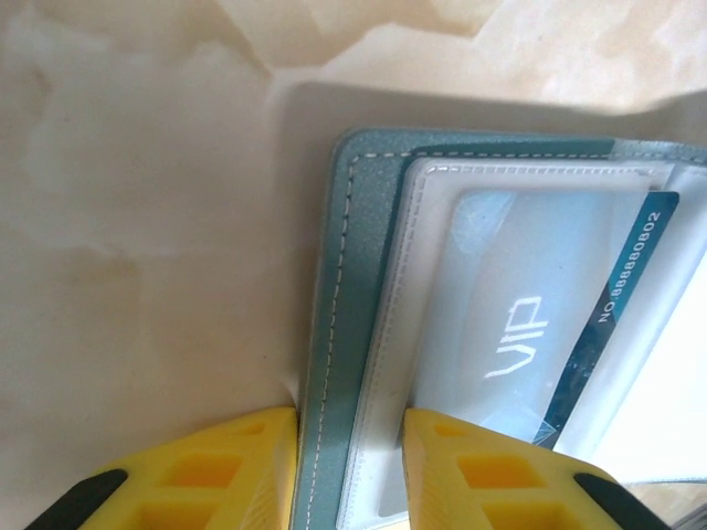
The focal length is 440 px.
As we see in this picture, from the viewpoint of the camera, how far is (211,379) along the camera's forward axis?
0.079 m

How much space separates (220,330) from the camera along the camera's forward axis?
7.5 centimetres

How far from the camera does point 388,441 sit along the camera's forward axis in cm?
9.5

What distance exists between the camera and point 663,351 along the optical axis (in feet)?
0.361

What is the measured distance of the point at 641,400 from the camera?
119 millimetres

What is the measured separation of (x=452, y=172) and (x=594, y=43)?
42mm

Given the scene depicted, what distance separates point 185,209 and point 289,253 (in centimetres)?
1.9

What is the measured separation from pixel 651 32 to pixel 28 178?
4.32 inches

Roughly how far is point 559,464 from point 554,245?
0.039m

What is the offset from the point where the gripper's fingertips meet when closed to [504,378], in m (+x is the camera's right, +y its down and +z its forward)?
(0.035, -0.010, 0.003)

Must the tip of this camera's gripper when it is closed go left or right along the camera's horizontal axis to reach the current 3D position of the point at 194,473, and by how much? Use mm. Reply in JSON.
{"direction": "left", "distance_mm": 26}

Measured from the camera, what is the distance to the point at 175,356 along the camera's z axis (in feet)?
0.243

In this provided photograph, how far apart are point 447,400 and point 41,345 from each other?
0.076 metres

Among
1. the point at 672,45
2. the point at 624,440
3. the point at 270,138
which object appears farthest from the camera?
the point at 624,440

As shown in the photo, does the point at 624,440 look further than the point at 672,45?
Yes

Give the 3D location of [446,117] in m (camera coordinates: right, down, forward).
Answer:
(0.017, -0.026, 0.074)

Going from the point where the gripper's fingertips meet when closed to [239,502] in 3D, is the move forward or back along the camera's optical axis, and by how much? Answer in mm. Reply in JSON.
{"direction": "back", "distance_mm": 38}

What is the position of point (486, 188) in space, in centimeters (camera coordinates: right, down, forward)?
(2.3, -1.3, 7.1)

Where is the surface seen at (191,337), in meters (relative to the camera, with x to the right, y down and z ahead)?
(-0.026, 0.012, 0.074)

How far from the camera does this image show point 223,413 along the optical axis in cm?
8.4

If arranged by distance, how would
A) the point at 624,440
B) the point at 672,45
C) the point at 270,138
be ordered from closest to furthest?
the point at 270,138 < the point at 672,45 < the point at 624,440

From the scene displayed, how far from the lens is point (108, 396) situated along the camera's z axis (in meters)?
0.072

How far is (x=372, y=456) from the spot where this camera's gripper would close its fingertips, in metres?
0.009

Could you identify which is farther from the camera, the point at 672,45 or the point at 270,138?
the point at 672,45

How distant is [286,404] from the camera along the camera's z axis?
0.293 feet

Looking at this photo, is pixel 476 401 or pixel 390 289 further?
pixel 476 401

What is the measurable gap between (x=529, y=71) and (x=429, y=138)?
0.089ft
